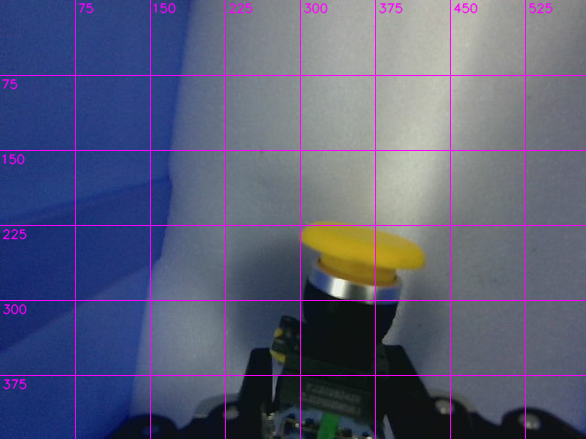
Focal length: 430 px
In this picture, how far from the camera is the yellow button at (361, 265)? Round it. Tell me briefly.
Roughly 13 cm.
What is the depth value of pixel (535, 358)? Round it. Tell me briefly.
The camera is 18 cm from pixel (535, 358).
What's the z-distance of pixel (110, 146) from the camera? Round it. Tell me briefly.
Approximately 14 cm.
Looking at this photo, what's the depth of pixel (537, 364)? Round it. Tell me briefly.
Depth: 18 cm.
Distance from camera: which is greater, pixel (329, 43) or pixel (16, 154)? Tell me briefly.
My answer is pixel (329, 43).
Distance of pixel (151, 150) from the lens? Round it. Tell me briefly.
I'd say 17 cm.
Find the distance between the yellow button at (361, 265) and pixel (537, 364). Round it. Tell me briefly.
It's about 11 cm.
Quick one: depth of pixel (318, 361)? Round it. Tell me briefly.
Approximately 13 cm.
